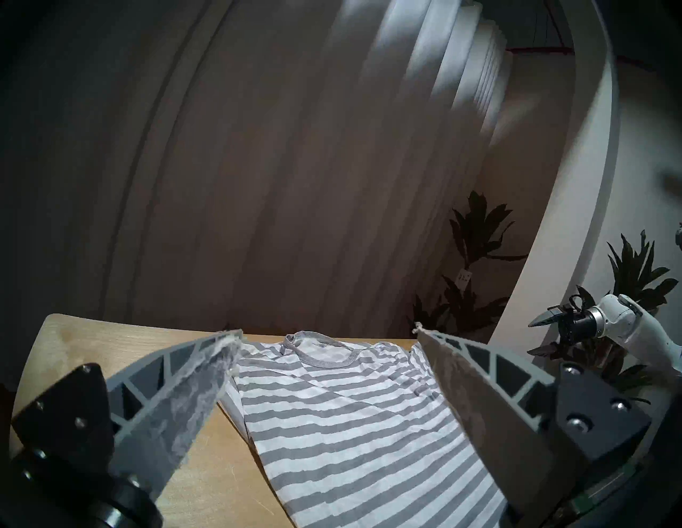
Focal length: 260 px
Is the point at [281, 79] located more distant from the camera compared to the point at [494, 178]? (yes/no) no
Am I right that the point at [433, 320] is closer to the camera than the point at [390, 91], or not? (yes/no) no
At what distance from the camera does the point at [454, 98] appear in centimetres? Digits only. 144
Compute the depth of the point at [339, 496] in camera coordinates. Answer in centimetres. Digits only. 24
